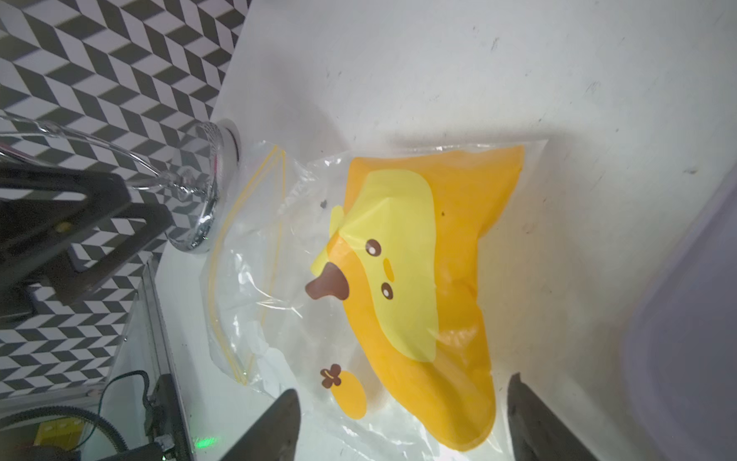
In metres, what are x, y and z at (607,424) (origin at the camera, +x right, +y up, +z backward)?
(0.088, -0.066, -0.097)

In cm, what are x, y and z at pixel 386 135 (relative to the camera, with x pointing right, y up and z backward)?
(1.3, 5.8, -18.4)

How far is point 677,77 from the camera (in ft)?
0.33

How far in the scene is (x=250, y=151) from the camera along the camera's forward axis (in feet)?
0.99

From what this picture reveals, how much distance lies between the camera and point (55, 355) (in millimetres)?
497

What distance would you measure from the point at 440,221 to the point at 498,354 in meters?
0.07

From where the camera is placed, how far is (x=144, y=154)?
0.41m

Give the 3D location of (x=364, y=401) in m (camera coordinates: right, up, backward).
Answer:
(-0.002, -0.085, -0.145)

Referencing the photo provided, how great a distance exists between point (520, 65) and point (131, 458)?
0.45 metres

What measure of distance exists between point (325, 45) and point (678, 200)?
0.25 meters

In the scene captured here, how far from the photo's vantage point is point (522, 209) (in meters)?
0.13

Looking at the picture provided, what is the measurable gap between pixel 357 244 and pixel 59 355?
69.4 cm

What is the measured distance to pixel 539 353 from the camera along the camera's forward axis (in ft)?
0.37

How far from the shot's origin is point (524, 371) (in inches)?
4.55

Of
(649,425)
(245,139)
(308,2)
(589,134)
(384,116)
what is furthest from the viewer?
(245,139)

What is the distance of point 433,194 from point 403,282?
0.03 meters

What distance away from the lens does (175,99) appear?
0.40 m

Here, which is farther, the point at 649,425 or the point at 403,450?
the point at 403,450

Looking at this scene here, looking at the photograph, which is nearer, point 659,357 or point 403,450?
point 659,357

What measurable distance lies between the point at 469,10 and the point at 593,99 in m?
0.09

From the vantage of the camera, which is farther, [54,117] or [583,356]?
[54,117]

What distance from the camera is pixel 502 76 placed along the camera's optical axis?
0.14 m

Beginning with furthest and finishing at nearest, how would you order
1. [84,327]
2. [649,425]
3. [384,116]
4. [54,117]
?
[84,327] → [54,117] → [384,116] → [649,425]
